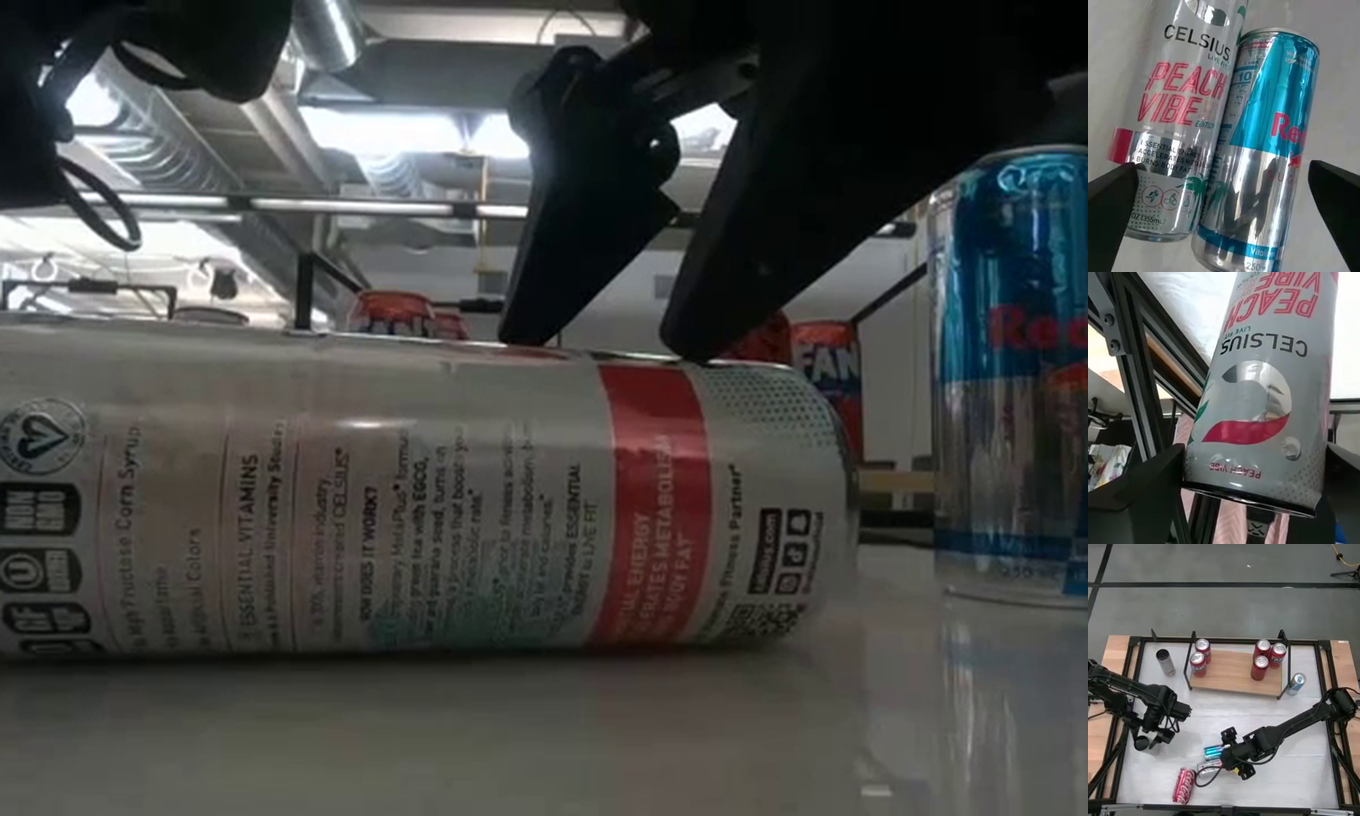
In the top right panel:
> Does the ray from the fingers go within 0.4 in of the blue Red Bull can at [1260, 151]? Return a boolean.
false
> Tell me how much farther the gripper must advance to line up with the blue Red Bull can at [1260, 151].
about 1.0 cm
